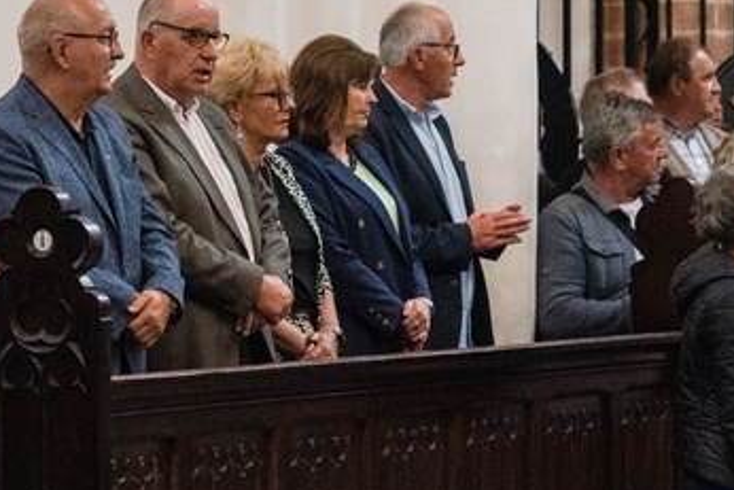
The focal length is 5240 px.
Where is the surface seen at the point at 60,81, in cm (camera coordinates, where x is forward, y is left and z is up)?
(1138, 67, 36)

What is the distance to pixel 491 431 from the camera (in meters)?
13.0

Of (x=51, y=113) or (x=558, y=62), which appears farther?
(x=558, y=62)

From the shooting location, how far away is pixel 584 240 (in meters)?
14.6

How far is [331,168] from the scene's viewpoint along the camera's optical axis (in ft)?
44.0

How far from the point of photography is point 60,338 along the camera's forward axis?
10148 millimetres

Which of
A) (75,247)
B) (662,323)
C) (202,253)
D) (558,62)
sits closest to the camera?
(75,247)

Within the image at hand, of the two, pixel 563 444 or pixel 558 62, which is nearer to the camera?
pixel 563 444

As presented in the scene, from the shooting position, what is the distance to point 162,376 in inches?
421

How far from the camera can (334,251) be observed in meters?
13.2

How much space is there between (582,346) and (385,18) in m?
2.13

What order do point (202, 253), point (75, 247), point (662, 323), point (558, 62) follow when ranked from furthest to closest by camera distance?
1. point (558, 62)
2. point (662, 323)
3. point (202, 253)
4. point (75, 247)

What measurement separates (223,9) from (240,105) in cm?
264

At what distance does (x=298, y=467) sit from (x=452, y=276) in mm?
2654

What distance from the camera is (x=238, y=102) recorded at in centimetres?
1314

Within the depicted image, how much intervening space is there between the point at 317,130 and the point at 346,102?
17 cm

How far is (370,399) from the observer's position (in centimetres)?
1208

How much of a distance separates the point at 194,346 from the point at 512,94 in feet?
11.2

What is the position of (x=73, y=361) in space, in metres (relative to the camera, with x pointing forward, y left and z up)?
(10.16, 0.57, -0.23)

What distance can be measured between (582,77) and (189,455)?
1293 centimetres

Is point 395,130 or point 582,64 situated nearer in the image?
point 395,130

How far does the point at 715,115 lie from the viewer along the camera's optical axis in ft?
55.0

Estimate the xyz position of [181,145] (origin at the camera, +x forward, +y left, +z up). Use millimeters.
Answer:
(12350, 438, 235)
